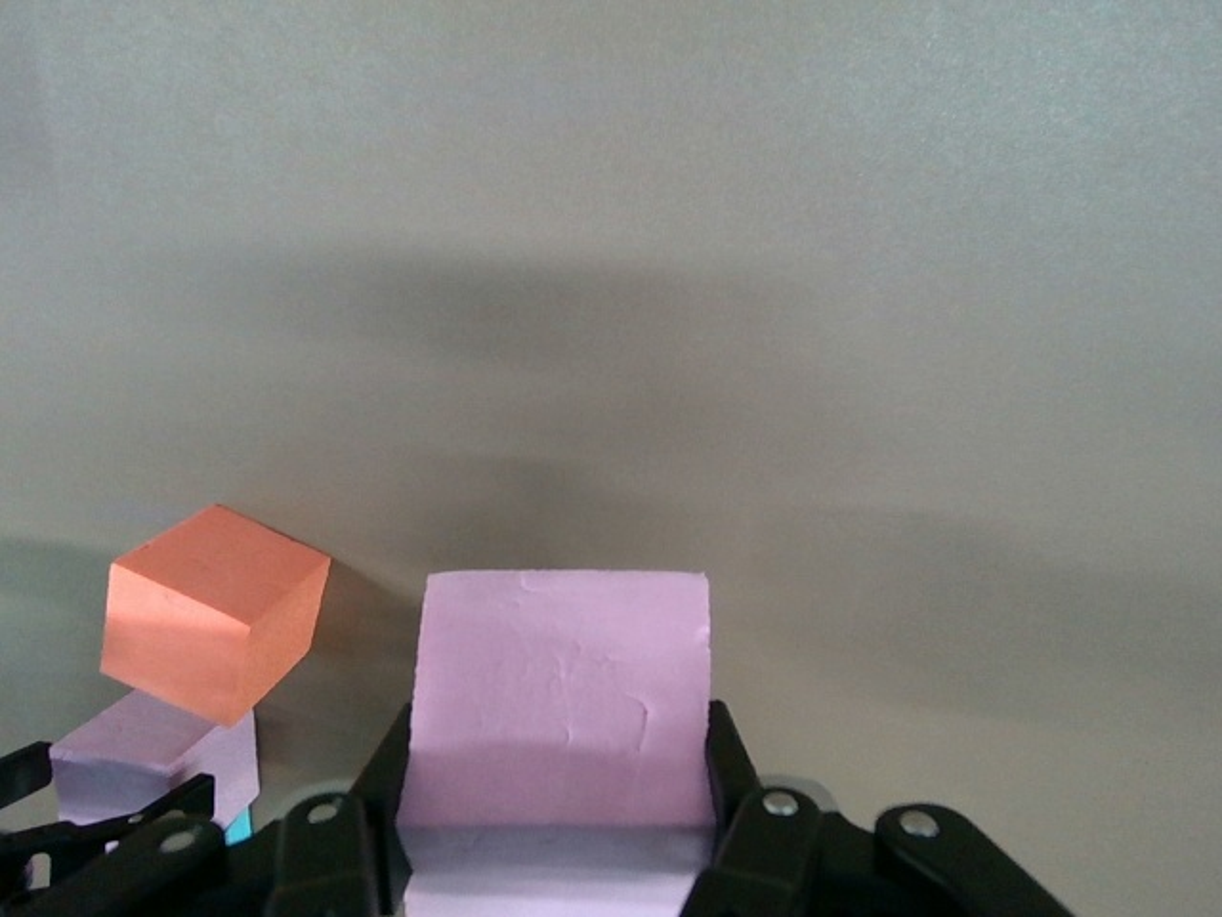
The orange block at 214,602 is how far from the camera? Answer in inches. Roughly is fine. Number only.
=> 11
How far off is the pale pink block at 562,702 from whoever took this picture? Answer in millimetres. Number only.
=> 137
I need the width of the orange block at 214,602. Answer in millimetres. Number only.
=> 92
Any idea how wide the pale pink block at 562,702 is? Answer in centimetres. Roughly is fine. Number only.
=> 5
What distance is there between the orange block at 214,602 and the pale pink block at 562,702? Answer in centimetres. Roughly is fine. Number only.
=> 21
